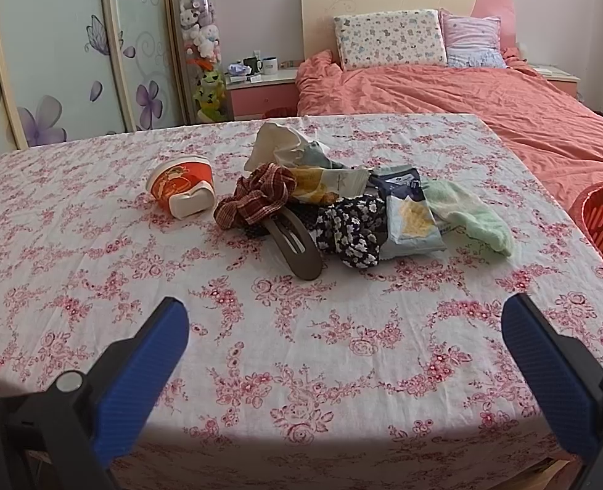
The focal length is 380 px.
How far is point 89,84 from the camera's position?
52.97 inches

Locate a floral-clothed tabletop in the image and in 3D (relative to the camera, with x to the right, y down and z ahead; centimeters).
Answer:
(59, 288), at (-26.1, 5.4, 34.7)

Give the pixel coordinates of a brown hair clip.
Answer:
(295, 248)

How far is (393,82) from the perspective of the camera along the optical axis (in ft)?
5.766

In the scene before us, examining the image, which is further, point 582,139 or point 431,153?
point 582,139

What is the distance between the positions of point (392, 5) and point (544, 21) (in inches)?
49.65

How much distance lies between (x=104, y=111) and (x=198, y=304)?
155.4 cm

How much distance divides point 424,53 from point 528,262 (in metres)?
2.069

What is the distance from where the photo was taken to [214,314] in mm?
319

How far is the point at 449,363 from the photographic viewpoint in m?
0.254

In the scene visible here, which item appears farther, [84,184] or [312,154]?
[84,184]

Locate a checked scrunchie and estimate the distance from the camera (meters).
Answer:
[257,199], 0.382 meters

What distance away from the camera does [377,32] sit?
1.956 meters

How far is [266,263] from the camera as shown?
366 millimetres

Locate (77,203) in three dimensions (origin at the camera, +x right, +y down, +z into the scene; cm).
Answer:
(-33.5, -5.0, 49.2)

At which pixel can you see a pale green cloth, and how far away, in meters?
(474,214), 0.353 meters

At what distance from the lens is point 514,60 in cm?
198.1

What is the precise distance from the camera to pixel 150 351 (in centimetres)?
9.5

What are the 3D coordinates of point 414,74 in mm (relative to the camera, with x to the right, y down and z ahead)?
(606, -926, 1853)

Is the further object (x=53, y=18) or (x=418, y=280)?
(x=53, y=18)

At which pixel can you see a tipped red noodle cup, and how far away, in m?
(180, 183), 0.440 m

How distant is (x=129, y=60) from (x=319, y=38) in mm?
1164
